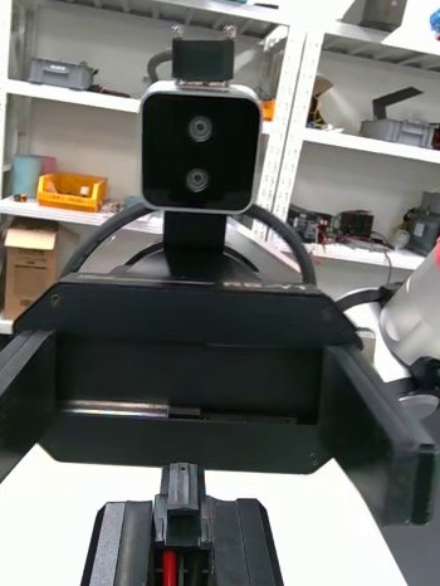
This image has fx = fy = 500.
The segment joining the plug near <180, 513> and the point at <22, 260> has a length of 9.0 feet.
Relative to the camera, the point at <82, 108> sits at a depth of 9.5 feet.
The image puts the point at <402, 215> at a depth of 10.9 feet.
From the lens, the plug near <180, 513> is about 0.3 feet away.
